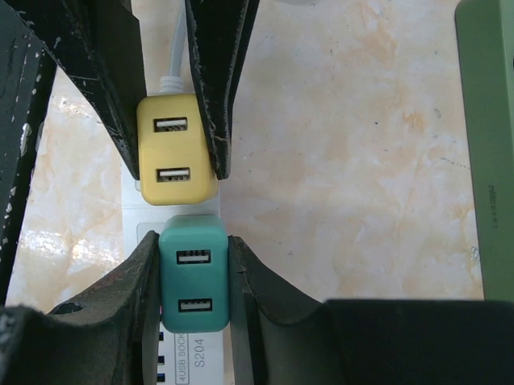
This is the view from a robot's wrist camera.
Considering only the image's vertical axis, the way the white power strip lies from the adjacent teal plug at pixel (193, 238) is down.
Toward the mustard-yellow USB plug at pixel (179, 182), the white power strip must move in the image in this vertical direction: up.
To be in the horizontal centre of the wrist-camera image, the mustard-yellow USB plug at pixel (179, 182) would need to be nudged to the right.
